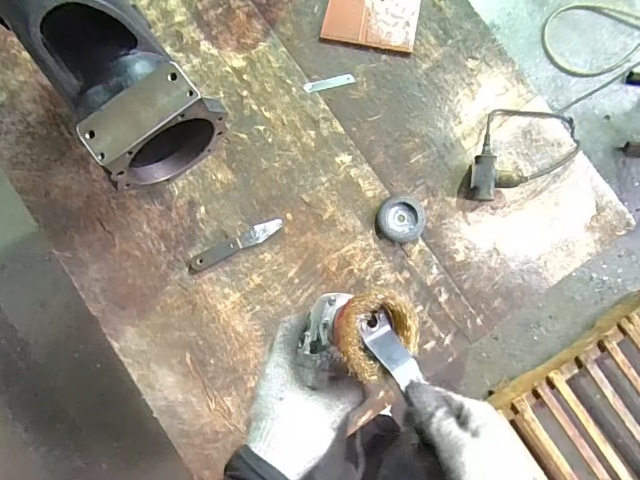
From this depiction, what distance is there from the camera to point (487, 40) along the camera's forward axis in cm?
86.2

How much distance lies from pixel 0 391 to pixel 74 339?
24.3 cm

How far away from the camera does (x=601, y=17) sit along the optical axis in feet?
4.85

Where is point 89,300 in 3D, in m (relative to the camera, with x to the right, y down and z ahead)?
(-0.414, 0.109, 0.769)

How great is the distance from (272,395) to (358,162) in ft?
1.82

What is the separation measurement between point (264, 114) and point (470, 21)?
1.507 ft

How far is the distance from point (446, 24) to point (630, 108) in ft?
3.18

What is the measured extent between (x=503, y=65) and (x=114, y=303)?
2.877 feet

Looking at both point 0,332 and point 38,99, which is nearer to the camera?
point 38,99

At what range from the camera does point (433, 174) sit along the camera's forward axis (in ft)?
2.70

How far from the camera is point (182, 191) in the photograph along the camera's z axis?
0.80 metres

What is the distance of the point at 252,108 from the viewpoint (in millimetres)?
822

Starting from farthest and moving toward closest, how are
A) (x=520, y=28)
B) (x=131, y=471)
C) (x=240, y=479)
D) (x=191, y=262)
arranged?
(x=520, y=28) → (x=131, y=471) → (x=191, y=262) → (x=240, y=479)

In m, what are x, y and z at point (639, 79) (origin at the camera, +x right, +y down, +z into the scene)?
(1.066, -0.537, 1.429)

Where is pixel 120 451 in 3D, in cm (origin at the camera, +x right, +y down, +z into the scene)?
(-58.4, 61.9, 125.2)

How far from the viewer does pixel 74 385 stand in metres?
1.24

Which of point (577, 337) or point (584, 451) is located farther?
point (577, 337)

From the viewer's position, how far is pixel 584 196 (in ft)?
2.73

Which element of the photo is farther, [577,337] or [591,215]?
[577,337]

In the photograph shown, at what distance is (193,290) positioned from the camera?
783 mm

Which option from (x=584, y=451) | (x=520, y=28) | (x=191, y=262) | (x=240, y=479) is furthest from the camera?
(x=520, y=28)

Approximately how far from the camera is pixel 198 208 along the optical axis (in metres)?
0.80

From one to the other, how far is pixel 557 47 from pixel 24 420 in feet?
6.65
